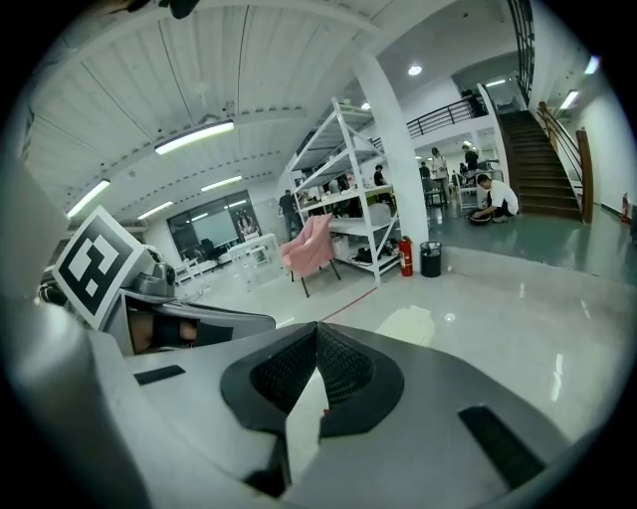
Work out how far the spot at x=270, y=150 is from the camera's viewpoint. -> 340 centimeters
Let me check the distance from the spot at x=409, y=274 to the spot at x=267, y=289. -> 194 centimeters
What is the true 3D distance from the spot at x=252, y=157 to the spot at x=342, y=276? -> 380 centimeters
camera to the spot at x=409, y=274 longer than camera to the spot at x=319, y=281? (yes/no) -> no
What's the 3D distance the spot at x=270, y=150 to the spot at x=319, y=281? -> 361 centimeters
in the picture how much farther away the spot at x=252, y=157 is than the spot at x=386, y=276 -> 177 centimeters
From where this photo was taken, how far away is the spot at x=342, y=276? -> 195 centimeters
